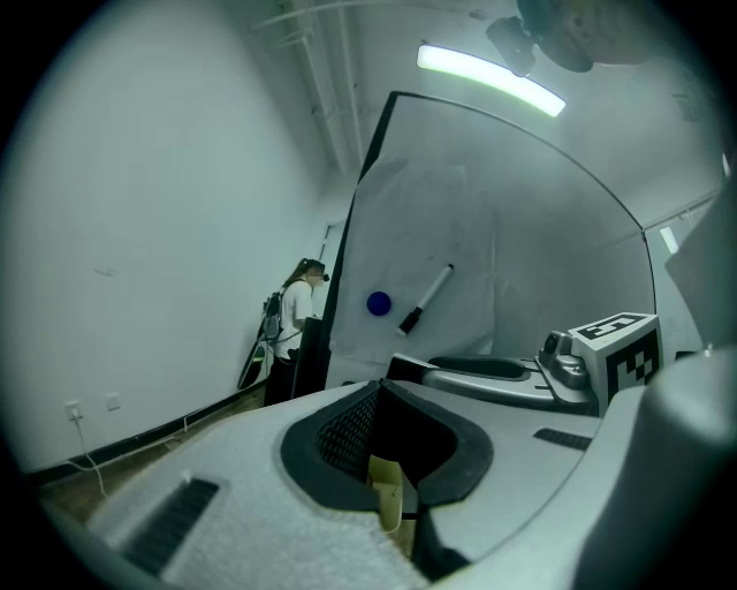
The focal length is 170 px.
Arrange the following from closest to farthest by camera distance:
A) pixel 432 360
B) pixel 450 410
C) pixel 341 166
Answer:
pixel 450 410, pixel 432 360, pixel 341 166

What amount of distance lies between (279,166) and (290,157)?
0.24 meters

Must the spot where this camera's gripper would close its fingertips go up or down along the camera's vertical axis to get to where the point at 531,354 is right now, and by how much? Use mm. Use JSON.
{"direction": "down", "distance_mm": 35}

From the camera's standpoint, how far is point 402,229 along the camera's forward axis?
226mm

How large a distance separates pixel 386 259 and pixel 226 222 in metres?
1.58

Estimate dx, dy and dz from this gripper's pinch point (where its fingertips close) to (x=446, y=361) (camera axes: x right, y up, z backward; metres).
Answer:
(0.066, -0.014, -0.051)

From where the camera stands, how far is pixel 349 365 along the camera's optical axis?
0.685ft

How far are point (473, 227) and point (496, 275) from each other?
7.7 centimetres

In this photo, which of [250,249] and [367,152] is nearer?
[367,152]

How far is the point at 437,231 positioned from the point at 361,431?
0.776 ft

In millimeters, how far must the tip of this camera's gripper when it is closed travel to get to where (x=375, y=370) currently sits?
105

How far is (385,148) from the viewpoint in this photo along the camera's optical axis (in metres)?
0.26

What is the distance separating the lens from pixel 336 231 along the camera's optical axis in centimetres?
236.6

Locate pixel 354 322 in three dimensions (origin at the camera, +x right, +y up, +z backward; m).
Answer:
(-0.023, -0.034, -0.211)

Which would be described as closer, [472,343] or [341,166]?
[472,343]

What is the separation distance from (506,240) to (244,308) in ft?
6.29

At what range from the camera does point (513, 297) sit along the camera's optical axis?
21.0 cm

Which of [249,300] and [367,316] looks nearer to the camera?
[367,316]

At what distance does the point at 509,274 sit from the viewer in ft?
0.71

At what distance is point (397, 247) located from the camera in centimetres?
22.4

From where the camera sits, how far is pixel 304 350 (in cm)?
20.3

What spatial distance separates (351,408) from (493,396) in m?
0.10

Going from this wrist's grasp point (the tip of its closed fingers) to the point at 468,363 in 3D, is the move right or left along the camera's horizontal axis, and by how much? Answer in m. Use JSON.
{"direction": "right", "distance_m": 0.087}

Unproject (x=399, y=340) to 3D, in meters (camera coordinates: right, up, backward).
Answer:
(0.032, -0.057, -0.209)

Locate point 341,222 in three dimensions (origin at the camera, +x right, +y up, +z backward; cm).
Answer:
(-44.8, 102.2, -236.6)

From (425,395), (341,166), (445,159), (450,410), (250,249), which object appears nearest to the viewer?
(450,410)

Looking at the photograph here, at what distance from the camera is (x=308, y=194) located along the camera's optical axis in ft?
6.86
